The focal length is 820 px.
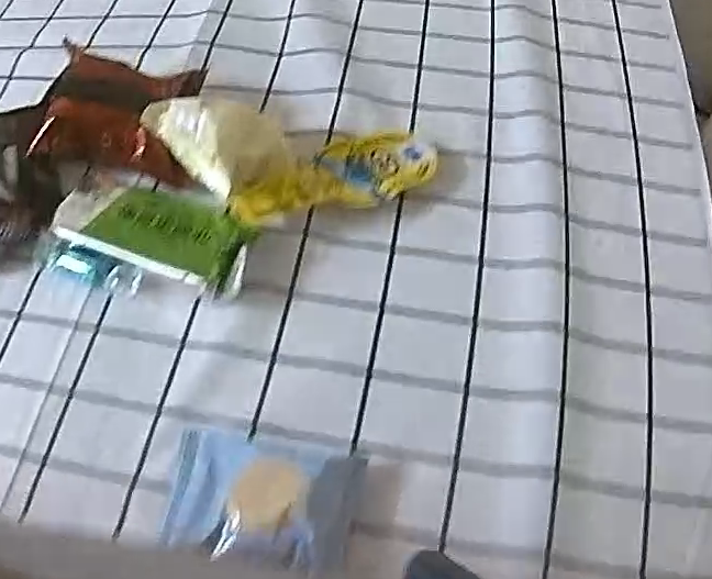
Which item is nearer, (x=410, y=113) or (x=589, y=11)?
(x=410, y=113)

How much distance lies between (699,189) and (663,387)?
14.1 cm

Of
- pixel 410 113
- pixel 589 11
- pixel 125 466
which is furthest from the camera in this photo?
pixel 589 11

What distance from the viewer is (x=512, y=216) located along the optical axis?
445 mm

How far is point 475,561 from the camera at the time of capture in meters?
0.334

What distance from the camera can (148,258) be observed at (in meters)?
0.407

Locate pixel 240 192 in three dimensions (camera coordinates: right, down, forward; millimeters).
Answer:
(-60, -51, 428)

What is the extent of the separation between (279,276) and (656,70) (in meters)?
0.304

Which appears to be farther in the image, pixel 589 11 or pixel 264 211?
pixel 589 11

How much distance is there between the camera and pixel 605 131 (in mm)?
486

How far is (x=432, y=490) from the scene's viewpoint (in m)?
0.354

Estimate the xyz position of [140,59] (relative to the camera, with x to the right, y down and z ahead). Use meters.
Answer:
(-0.142, -0.159, 0.532)

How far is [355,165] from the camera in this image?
0.451 m

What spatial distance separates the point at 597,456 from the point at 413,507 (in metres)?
0.090

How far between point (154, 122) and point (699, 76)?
0.675m

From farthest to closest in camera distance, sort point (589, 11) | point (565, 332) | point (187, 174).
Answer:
point (589, 11), point (187, 174), point (565, 332)

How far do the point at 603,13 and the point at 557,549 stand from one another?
1.296 ft

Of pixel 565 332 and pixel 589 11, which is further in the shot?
pixel 589 11

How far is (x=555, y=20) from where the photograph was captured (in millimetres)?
555

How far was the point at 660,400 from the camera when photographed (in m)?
0.380

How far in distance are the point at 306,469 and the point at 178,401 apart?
0.074m

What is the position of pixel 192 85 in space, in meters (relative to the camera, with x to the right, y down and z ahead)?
(-0.095, -0.124, 0.477)

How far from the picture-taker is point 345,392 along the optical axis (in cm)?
38.3
